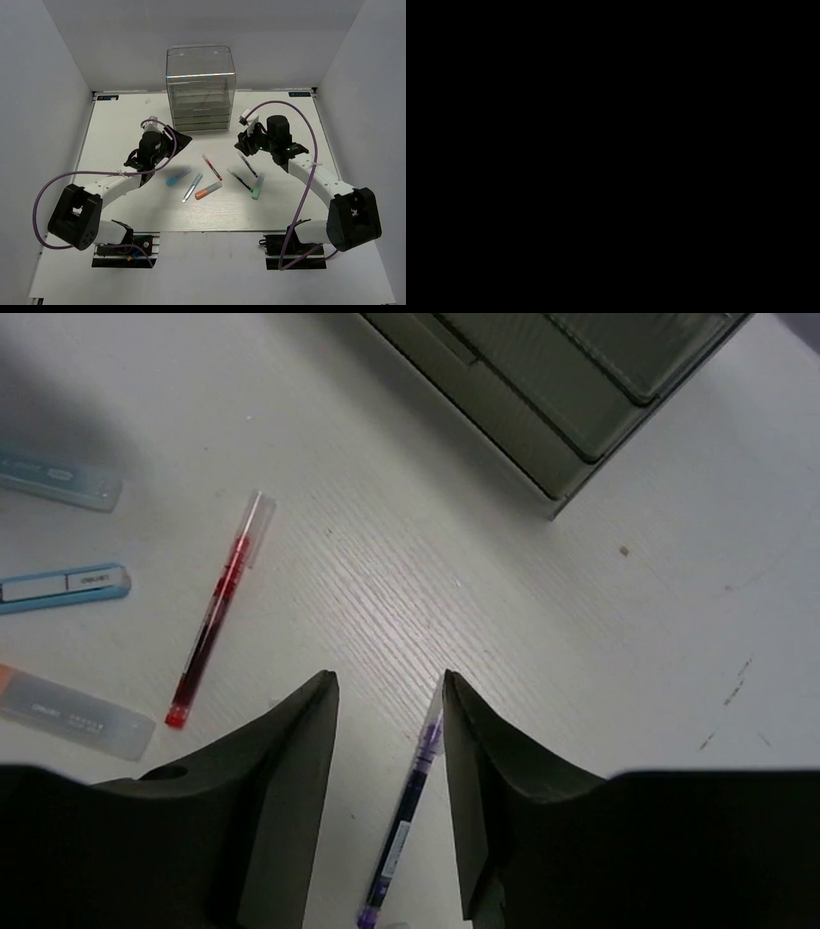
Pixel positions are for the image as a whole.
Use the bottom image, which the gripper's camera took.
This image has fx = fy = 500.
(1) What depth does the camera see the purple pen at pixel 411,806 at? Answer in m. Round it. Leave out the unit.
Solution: 0.27
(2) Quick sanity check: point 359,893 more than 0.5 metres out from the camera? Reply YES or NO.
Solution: NO
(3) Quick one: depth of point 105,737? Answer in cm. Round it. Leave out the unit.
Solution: 26
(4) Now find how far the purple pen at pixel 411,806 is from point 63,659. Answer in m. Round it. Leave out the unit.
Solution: 0.21
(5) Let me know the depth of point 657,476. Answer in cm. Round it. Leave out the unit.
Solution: 33
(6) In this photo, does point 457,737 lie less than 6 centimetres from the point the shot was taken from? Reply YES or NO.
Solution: NO
